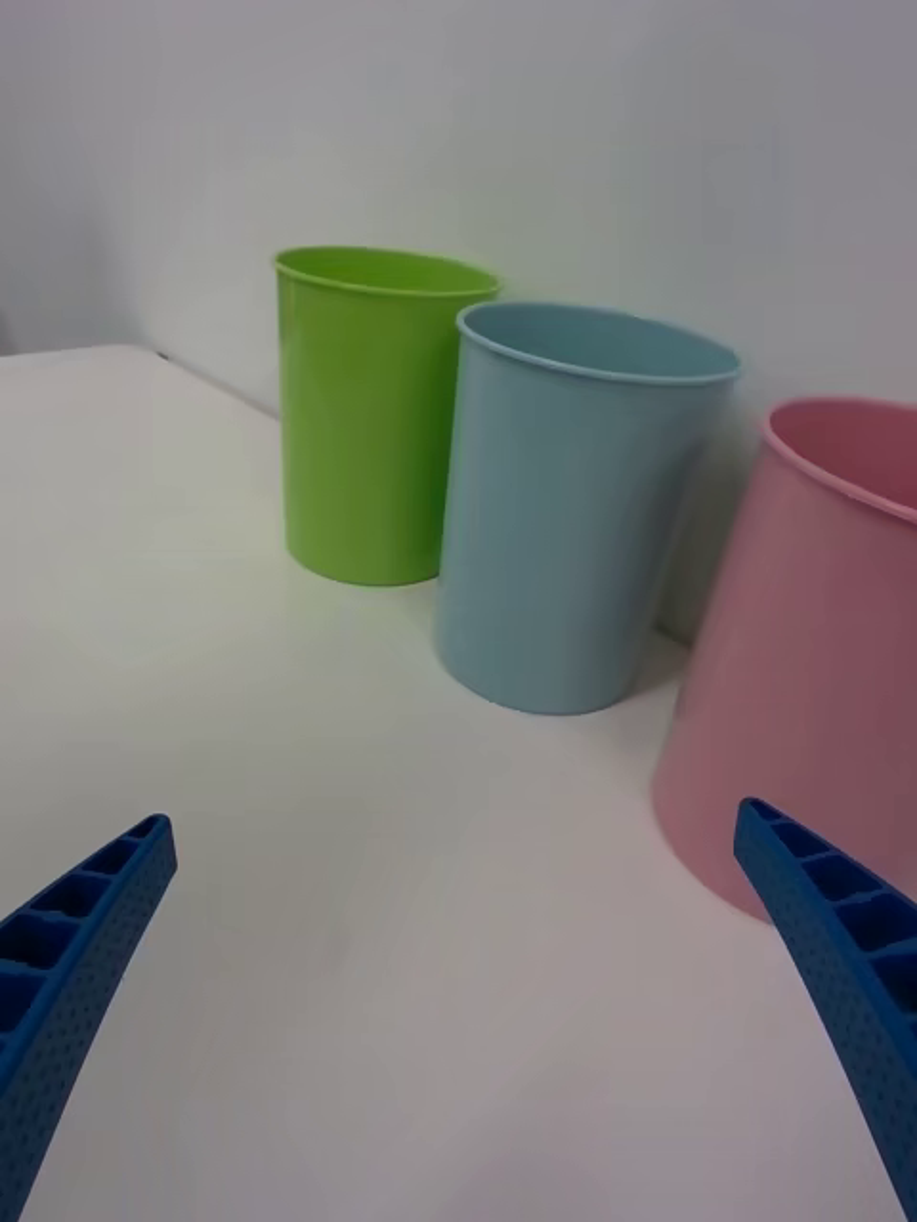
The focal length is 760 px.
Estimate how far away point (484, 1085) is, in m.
0.295
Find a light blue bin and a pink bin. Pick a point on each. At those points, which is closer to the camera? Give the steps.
Light blue bin: at (572, 468), depth ≈ 39.1 cm
Pink bin: at (803, 669), depth ≈ 30.9 cm
Comparison: 30.9 < 39.1
Closer to the camera: pink bin
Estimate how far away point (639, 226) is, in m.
0.488
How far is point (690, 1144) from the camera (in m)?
0.285
